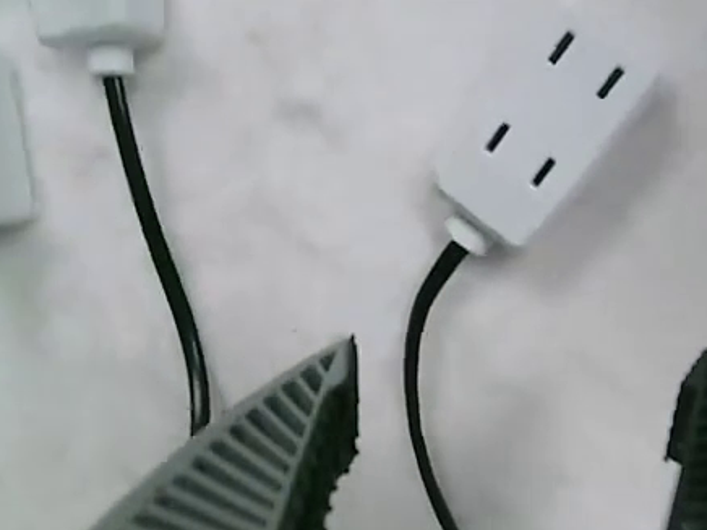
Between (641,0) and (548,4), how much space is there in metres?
0.018

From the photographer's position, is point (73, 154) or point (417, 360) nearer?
point (417, 360)

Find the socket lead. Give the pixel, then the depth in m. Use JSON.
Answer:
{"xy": [412, 375], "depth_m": 0.171}

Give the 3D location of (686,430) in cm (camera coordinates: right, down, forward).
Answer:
(4.5, 2.2, 10.0)

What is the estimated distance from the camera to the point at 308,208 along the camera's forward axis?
0.572 ft

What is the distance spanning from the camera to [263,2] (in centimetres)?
16.4

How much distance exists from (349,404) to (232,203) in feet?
0.246

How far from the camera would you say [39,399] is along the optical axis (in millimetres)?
218

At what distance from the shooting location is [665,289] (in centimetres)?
15.5

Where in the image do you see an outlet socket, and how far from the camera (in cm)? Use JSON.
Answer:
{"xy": [547, 141], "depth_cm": 15.1}

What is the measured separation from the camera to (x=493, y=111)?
15.4 cm

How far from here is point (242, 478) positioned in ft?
0.324

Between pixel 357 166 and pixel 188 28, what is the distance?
0.051 meters

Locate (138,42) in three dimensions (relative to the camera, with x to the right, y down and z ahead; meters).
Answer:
(-0.051, -0.053, 0.175)

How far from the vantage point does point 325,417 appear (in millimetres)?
112

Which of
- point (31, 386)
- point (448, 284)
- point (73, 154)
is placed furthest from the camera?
point (31, 386)

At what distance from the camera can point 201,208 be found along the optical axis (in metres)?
0.184

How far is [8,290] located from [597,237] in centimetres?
15.8

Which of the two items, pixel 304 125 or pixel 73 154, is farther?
pixel 73 154
